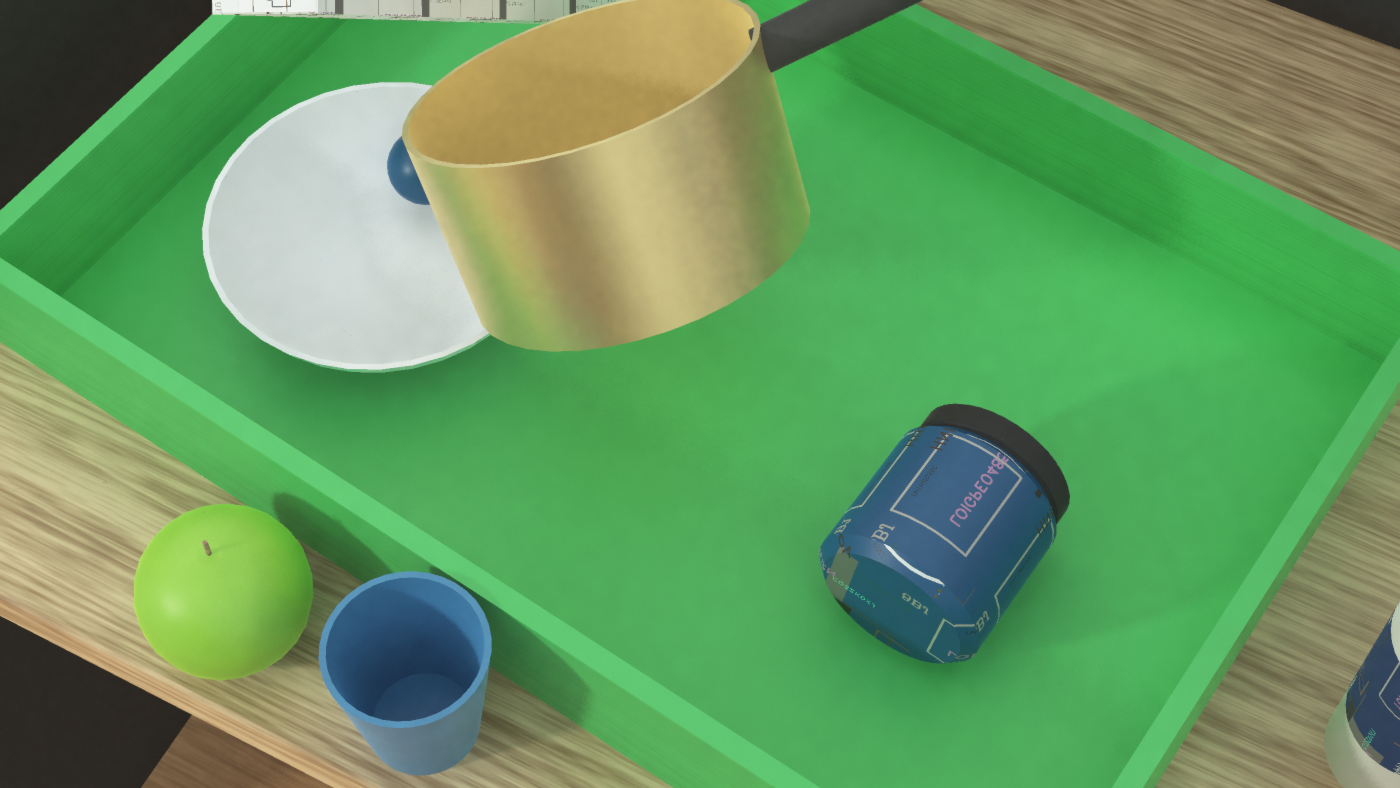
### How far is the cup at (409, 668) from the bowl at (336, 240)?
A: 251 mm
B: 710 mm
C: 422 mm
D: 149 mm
A

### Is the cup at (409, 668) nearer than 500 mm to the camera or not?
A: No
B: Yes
A

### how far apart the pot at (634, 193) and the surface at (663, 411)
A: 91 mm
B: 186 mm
B

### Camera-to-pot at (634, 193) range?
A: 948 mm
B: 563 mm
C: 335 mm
A

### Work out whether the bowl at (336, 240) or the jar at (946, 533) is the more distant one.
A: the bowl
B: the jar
A

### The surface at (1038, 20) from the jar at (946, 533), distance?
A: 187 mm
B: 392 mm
B

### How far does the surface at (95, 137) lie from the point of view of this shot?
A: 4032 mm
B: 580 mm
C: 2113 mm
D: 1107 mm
D

